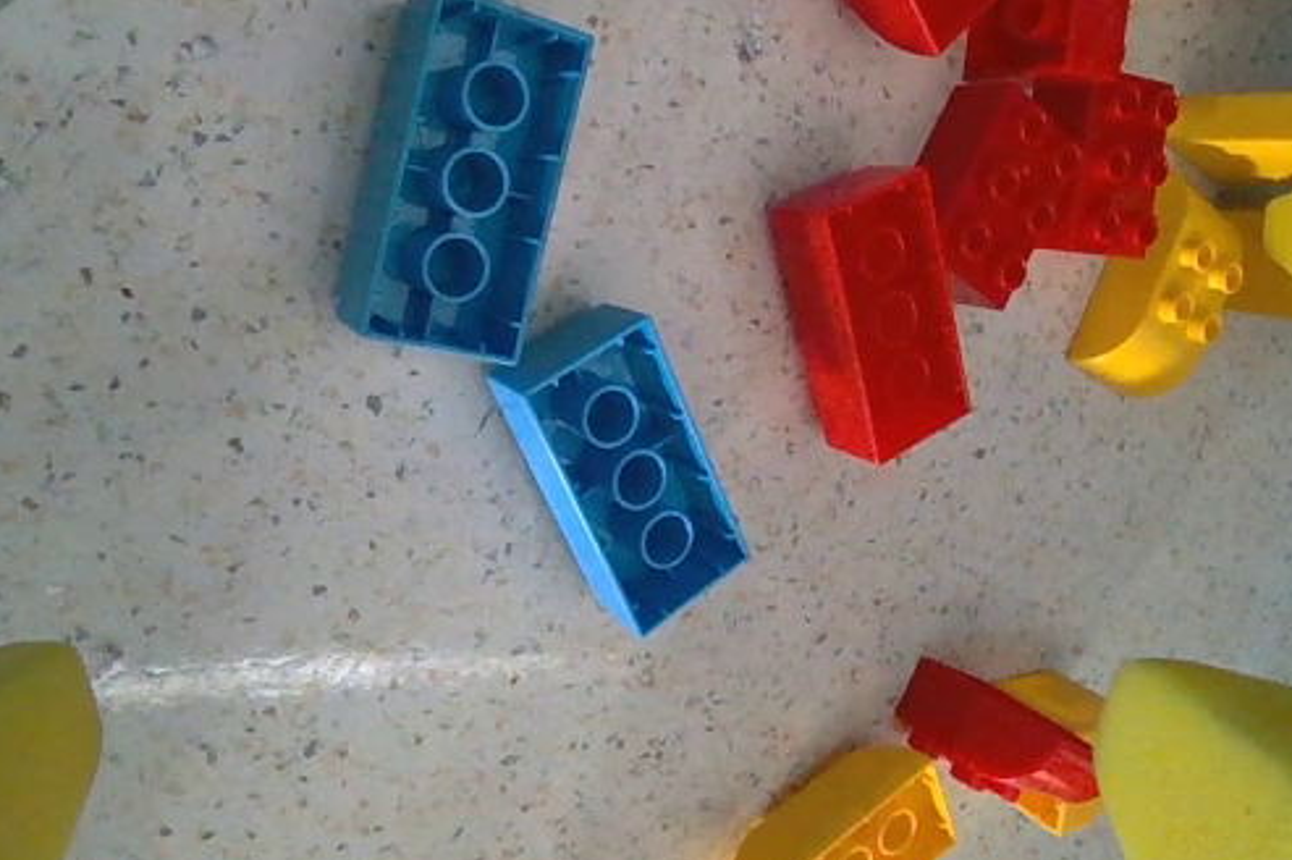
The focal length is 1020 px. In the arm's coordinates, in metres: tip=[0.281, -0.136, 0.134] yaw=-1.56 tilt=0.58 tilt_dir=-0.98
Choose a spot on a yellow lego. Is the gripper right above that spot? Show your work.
Yellow lego: pixel (837, 850)
Spot straight below the gripper: (294, 416)
Error right in the picture: about 0.128 m
Error up in the picture: about -0.125 m
Picture right, in the arm's axes = (cos(yaw), sin(yaw)) = (cos(-1.56), sin(-1.56)) = (0.011, -1.000)
Picture up, in the arm's axes = (-sin(yaw), cos(yaw)) = (1.000, 0.011)
Move = error right * picture right + error up * picture up = 0.128 * (0.011, -1.000) + (-0.125) * (1.000, 0.011) = (-0.124, -0.129) m
Goal = tip + move = (0.281, -0.136) + (-0.124, -0.129) = (0.157, -0.265) m
Distance to move = sqrt((-0.124)^2 + (-0.129)^2) = 0.179 m
Lined up (within 0.02 m)? 0.179 >= 0.02, so no
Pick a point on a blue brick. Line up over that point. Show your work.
Blue brick: pixel (593, 405)
Spot straight below the gripper: (294, 416)
Error right in the picture: about 0.059 m
Error up in the picture: about -0.001 m
Picture right, in the arm's axes = (cos(yaw), sin(yaw)) = (cos(-1.56), sin(-1.56)) = (0.011, -1.000)
Picture up, in the arm's axes = (-sin(yaw), cos(yaw)) = (1.000, 0.011)
Move = error right * picture right + error up * picture up = 0.059 * (0.011, -1.000) + (-0.001) * (1.000, 0.011) = (0.000, -0.059) m
Goal = tip + move = (0.281, -0.136) + (0.000, -0.059) = (0.281, -0.195) m
Distance to move = sqrt(0.000^2 + (-0.059)^2) = 0.059 m
Lined up already (within 0.02 m)? 0.059 >= 0.02, so no
